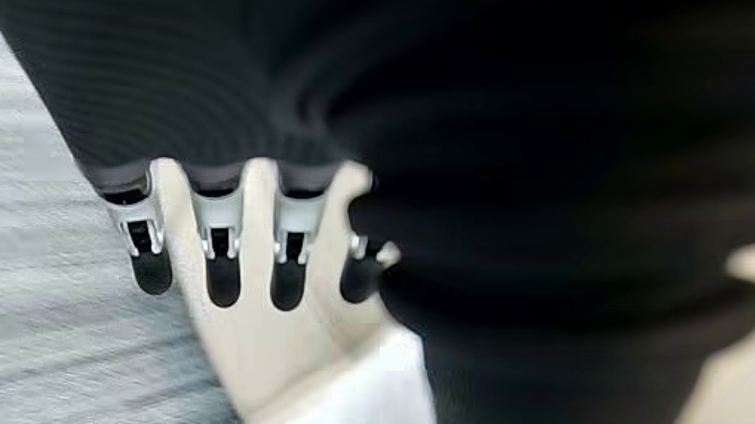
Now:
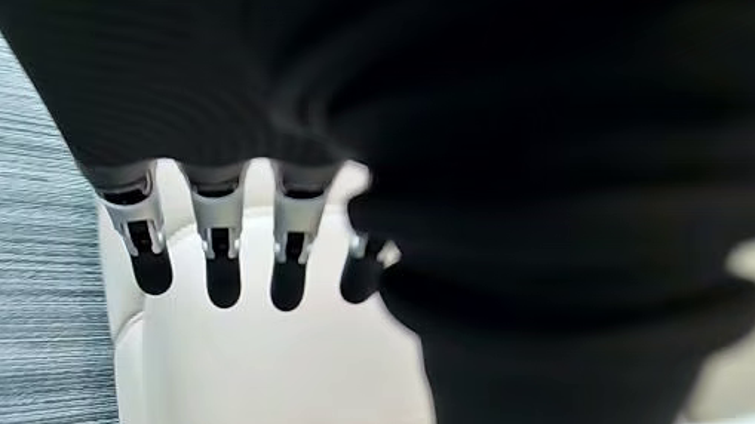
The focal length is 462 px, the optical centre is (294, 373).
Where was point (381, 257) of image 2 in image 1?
on the gripper
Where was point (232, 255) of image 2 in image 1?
on the gripper
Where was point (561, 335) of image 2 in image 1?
on the gripper
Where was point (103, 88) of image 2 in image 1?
on the gripper
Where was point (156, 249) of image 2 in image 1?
on the gripper
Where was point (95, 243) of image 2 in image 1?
hidden
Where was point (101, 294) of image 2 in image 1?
hidden
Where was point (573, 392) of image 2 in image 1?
on the gripper
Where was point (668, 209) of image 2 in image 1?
on the gripper
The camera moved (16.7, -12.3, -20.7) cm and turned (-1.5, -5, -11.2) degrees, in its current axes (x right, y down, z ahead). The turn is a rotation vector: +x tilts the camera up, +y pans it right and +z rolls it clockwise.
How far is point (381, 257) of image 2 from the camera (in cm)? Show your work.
Match in image 1: it moves with the camera, so can't triangulate
Depth by eye ≈ 13.0 cm
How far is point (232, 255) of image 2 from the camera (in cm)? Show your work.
Match in image 1: it moves with the camera, so can't triangulate
Depth by eye ≈ 17.5 cm
